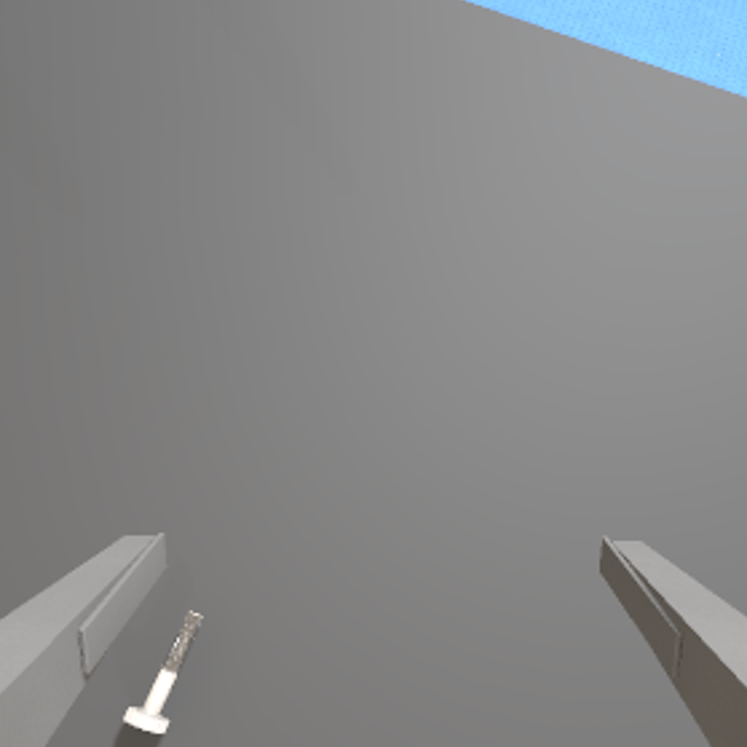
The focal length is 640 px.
In the photo, the bolt is found to the left of the gripper.
The horizontal and vertical correction to target point [734, 595] is 11.9 centimeters right and 4.7 centimeters down.
Measured from the fingertips, point [633, 429] is 13.3 centimeters away.
Only counting the approach direction, the bolt is forward of the fingertip plane by 2.7 centimeters.
The along-axis distance from the fingertips to point [734, 595] works out to 6.2 centimeters.
Per the wrist feed, pointing the jaws at the bolt needs a move down.
